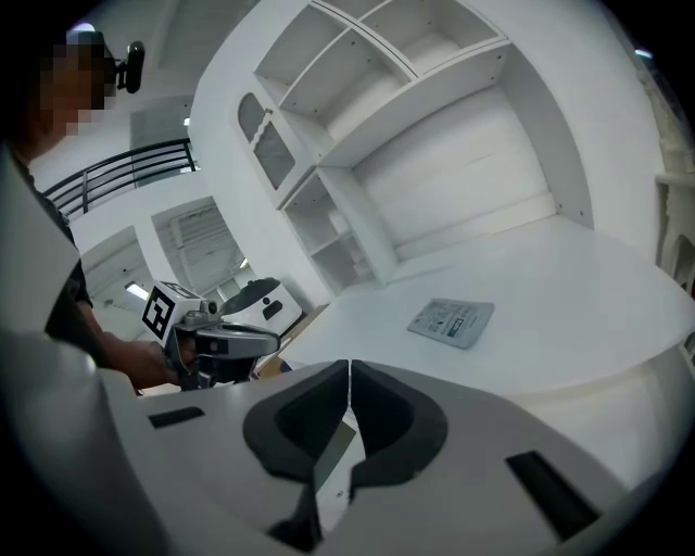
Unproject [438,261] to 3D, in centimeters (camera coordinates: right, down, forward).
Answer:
(32.5, -6.5, 55.1)

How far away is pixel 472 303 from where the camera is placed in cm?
28.8

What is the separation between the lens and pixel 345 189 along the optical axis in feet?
1.919

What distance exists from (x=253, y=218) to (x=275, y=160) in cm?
92.6

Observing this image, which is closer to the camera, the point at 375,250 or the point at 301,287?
the point at 375,250

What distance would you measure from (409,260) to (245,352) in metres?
0.699

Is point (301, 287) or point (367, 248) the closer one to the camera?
point (367, 248)

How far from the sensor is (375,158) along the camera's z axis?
23.71 inches

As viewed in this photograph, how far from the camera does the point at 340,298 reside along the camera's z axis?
0.766 m

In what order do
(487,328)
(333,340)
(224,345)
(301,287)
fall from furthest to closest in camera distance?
(301,287) → (333,340) → (487,328) → (224,345)

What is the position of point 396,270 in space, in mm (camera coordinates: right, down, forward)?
(205, -34, 680)

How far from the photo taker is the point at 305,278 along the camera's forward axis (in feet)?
4.233

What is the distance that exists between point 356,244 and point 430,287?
1.725 ft

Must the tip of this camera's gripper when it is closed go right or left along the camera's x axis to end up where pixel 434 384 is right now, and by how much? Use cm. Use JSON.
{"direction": "right", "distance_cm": 4.8}

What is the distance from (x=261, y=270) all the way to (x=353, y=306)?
4.776 ft

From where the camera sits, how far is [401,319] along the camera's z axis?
384 mm

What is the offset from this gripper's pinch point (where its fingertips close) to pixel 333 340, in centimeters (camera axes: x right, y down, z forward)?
(-3.6, 12.7, 35.6)

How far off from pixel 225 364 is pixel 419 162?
80.4 centimetres

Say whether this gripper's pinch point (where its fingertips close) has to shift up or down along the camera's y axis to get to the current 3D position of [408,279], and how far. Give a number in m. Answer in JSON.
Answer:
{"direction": "up", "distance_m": 0.051}

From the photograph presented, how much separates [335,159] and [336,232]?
1.387 ft

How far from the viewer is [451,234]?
586 mm

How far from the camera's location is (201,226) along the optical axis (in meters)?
2.196

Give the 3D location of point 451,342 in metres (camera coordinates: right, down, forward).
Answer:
(0.175, 0.109, 0.243)

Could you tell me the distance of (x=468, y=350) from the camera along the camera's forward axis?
0.213 meters

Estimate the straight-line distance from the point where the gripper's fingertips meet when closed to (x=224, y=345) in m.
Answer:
0.155

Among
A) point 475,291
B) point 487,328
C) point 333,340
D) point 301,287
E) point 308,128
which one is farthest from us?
point 301,287

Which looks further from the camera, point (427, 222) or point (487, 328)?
point (427, 222)
